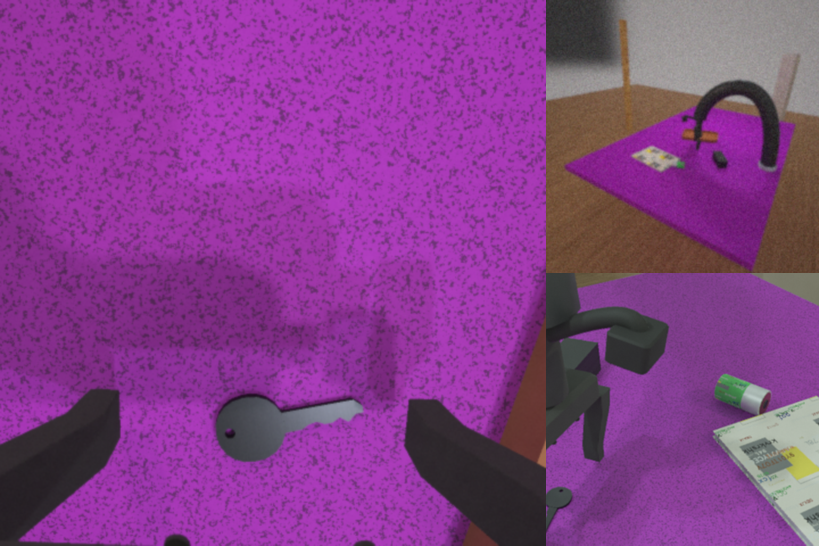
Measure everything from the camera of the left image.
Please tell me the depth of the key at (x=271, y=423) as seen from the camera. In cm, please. ~18.1 centimetres
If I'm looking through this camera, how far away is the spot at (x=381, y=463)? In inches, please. ~7.5 inches
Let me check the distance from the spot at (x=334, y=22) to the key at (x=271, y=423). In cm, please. ~14.3 centimetres
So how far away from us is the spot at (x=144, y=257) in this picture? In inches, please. ~6.7 inches
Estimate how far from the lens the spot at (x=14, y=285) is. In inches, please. ~6.6 inches
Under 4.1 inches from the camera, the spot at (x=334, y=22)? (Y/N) N
